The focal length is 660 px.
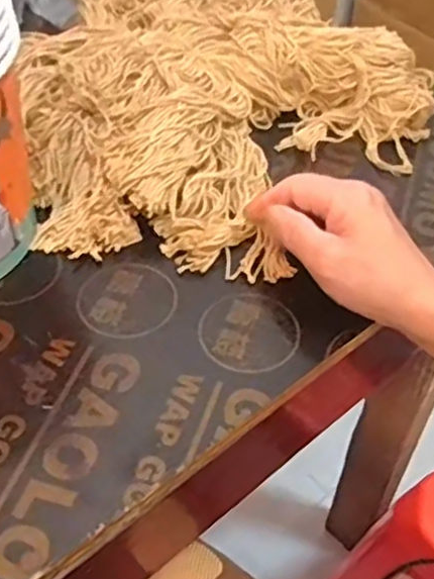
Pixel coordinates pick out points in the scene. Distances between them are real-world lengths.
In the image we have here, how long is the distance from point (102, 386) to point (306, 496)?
0.93 m

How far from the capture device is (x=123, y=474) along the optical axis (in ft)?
1.15

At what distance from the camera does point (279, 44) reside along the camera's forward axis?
0.54 metres

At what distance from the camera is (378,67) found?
1.779ft

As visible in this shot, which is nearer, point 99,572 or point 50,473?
point 50,473

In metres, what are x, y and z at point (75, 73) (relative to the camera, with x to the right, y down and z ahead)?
(-0.104, -0.160, 0.508)

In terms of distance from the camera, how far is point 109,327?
417 mm

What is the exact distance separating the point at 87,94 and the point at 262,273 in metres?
0.18

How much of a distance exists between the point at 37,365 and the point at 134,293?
79 mm

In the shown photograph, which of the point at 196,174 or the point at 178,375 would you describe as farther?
the point at 196,174

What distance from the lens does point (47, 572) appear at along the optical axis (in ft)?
1.05

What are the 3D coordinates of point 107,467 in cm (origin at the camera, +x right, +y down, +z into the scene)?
(-5.9, 9.6, 35.3)

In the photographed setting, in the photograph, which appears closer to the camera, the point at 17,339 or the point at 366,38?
the point at 17,339

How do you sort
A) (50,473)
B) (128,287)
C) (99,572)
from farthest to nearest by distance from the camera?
(99,572) → (128,287) → (50,473)

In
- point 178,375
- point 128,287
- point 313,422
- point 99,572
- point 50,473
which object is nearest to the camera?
point 50,473

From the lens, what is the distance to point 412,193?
502 mm

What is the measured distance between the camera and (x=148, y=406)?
0.38 m

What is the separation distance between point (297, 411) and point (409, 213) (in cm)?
39.7

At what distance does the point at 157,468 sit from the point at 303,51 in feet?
1.19

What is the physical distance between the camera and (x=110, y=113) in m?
0.49

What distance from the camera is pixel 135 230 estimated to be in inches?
18.34

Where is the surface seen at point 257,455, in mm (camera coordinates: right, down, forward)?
(50, 203, 792)

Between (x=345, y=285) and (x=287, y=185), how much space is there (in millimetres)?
79
